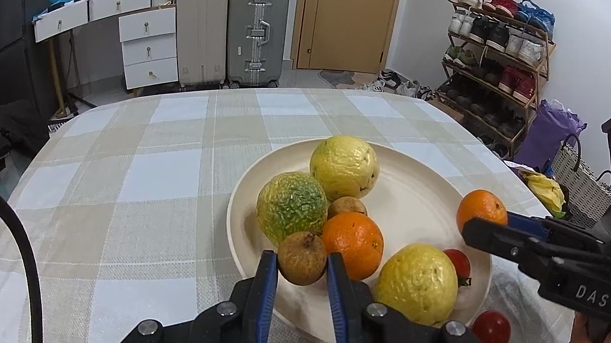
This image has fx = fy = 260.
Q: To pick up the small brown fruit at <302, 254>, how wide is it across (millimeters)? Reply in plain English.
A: The small brown fruit at <302, 254>: about 22 mm.
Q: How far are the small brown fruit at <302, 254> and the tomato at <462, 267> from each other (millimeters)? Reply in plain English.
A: ~113 mm
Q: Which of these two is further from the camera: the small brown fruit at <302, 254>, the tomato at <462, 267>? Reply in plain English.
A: The tomato is deeper.
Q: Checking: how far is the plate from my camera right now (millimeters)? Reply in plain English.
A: Estimated at 221 mm.
